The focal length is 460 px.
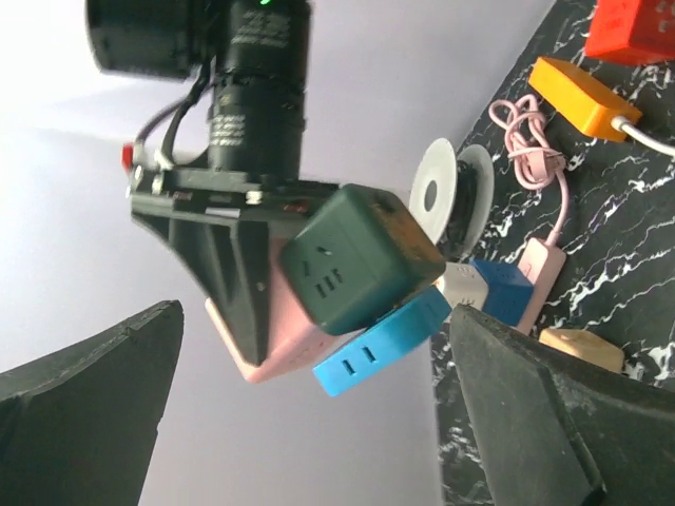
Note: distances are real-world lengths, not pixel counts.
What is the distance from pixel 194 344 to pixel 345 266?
25.09 inches

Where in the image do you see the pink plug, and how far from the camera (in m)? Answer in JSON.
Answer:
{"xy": [276, 339], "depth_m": 0.238}

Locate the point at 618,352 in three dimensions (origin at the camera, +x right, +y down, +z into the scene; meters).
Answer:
(0.262, 0.093, 0.430)

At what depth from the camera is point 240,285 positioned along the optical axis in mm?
240

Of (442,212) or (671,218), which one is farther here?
(442,212)

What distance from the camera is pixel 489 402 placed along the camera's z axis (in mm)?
114

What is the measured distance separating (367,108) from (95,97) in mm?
530

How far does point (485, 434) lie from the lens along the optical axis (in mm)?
117

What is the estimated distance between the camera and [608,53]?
1.454ft

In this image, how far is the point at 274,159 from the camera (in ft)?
0.853

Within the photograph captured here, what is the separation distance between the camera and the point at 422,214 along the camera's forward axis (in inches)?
32.86

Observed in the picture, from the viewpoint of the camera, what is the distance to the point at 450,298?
51.9cm

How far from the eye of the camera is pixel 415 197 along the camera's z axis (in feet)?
2.876

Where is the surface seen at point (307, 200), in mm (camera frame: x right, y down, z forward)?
(-16, -28, 248)

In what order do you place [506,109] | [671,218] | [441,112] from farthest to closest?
[441,112] > [506,109] > [671,218]

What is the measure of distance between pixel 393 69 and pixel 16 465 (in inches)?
32.27

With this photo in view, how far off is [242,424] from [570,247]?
21.62 inches
